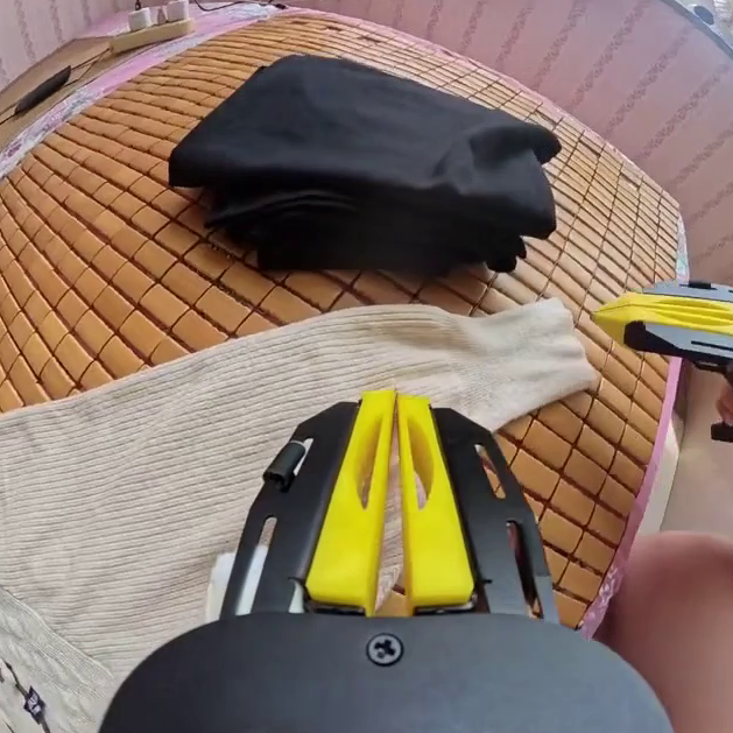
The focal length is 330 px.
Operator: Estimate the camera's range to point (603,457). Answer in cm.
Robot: Roughly 23.7 centimetres from the viewpoint.
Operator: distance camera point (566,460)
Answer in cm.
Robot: Around 23.3 centimetres.
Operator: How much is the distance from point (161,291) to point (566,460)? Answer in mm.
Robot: That's roughly 371 millimetres.
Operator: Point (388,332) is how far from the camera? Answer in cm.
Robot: Estimated at 23.3 centimetres.
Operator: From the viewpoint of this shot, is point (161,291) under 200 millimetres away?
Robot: no
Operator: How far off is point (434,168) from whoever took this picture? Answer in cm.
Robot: It's about 22.8 centimetres away.
